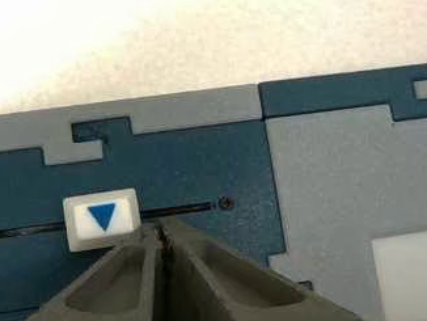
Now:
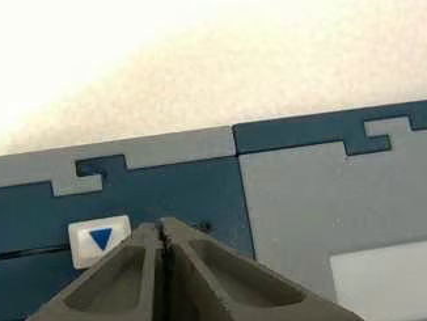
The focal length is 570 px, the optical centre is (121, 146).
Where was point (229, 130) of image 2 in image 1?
[255, 89]
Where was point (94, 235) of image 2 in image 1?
[94, 211]
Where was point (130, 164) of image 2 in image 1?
[136, 128]
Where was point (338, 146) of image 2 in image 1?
[383, 109]
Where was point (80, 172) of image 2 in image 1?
[77, 137]
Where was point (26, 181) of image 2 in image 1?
[12, 147]
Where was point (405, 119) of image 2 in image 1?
out of view
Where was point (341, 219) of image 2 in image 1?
[386, 196]
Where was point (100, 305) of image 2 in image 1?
on the gripper
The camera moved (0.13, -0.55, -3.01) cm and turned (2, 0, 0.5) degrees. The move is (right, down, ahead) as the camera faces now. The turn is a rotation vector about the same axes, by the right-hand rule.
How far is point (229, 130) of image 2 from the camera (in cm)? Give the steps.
Match in image 1: (255, 89)
Lens distortion: small
Corrected for the turn = (255, 89) rotated by (-2, 0, -0.5) degrees = (254, 108)
Parallax in x = 254 - 229 = 25 px
Pixels from centre = 254 - 121 = 133 px
Depth = (focal length * move right - pixels from centre * move ahead) / parallax = (570 * 0.13 - 133 * (-3.01)) / 25 = (74.1 - (-400.33)) / 25 = 474.43 / 25 = 19.0 cm
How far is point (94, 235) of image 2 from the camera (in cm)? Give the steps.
Match in image 1: (94, 211)
Lens distortion: small
Corrected for the turn = (94, 211) rotated by (-2, 0, -0.5) degrees = (95, 231)
Parallax in y = 231 - 235 = -4 px, too small to triangulate
Estimated depth: about 17.9 cm
